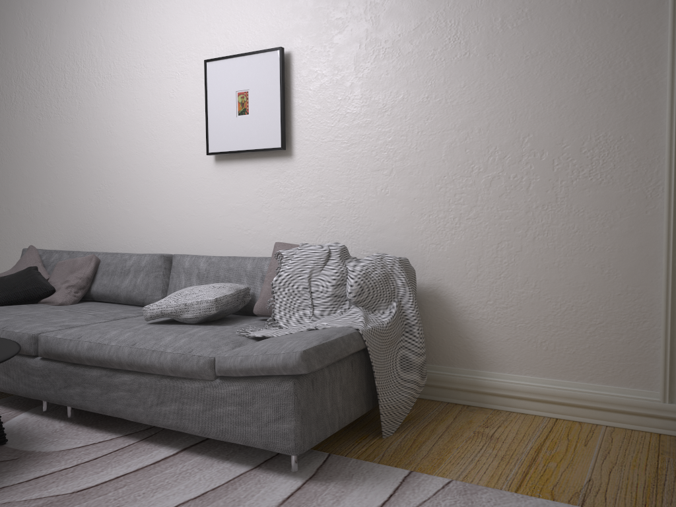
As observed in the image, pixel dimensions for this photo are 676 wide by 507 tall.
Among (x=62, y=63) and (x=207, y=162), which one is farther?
(x=62, y=63)

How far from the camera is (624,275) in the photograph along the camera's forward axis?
102 inches

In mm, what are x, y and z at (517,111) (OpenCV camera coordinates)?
(737, -676, 2768)

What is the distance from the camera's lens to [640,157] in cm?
254

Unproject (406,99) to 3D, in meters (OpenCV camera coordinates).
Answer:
(0.24, -0.80, 3.03)

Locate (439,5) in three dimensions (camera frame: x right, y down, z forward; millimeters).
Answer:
(388, -1239, 2915)

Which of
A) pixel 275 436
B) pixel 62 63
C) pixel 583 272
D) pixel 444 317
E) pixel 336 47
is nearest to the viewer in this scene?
pixel 275 436

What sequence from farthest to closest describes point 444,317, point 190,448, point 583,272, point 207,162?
point 207,162
point 444,317
point 583,272
point 190,448

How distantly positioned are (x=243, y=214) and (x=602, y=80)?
211 centimetres

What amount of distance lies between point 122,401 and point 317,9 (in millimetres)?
2258

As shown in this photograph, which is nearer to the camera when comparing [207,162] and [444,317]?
[444,317]

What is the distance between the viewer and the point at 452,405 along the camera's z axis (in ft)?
9.70

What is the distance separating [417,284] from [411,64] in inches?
44.7

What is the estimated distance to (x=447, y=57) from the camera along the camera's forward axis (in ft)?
9.56

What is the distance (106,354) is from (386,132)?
1.73 metres

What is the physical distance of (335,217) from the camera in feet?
10.7

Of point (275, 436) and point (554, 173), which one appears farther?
point (554, 173)

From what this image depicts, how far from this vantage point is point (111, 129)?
4.08 metres

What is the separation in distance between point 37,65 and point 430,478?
4.20 metres

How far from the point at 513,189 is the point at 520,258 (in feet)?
1.10

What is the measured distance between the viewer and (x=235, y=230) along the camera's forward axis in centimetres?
362

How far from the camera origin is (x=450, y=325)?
2.99 meters

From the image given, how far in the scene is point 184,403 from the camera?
91.1 inches
